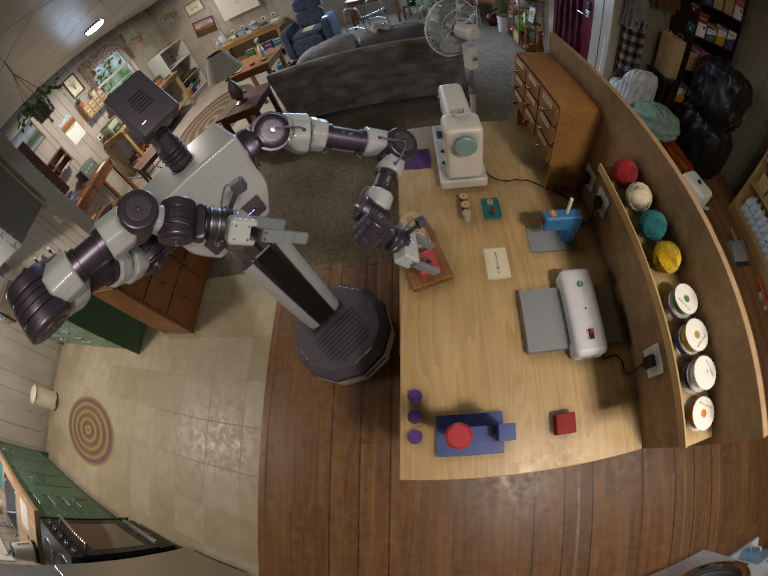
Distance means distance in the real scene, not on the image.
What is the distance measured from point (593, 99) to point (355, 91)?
2.56 meters

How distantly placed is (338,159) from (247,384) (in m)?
1.99

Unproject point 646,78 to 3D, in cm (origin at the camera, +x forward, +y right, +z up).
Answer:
(149.2, 212.2, 169.4)

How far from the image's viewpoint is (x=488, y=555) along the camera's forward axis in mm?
1120

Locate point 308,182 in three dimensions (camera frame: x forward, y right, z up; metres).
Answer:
(2.556, -0.651, 0.910)

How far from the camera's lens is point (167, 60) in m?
4.20

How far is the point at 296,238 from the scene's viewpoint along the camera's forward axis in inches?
21.93

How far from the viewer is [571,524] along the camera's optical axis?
3.556 ft

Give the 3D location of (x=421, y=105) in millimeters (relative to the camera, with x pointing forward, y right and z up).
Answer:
(2772, 376, 1829)

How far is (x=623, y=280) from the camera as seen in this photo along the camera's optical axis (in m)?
0.81

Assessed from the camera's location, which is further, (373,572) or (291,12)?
(291,12)

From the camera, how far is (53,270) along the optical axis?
0.898 feet

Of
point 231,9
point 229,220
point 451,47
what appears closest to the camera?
point 229,220

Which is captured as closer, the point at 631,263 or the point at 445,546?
the point at 631,263

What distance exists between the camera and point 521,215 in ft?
3.53

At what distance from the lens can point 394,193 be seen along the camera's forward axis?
2274 millimetres

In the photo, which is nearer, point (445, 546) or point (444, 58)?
point (445, 546)

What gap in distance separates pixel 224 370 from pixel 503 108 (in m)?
3.26

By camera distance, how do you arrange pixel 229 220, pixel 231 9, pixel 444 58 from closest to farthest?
pixel 229 220 → pixel 444 58 → pixel 231 9

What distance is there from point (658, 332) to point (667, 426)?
25.9 centimetres

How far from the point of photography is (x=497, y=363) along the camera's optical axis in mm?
868

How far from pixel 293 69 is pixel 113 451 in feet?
12.74

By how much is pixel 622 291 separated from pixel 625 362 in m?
0.23
